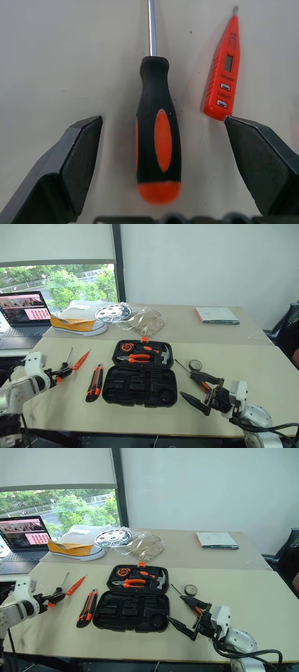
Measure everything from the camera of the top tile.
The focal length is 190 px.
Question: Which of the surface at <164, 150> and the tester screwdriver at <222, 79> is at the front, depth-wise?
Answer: the surface at <164, 150>

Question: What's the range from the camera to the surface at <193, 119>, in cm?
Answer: 11.4 cm

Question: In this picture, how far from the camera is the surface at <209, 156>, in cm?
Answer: 10.7 cm

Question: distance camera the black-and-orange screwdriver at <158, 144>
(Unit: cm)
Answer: 8.6 cm

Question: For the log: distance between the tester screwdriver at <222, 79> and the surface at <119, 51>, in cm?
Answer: 6.8 cm

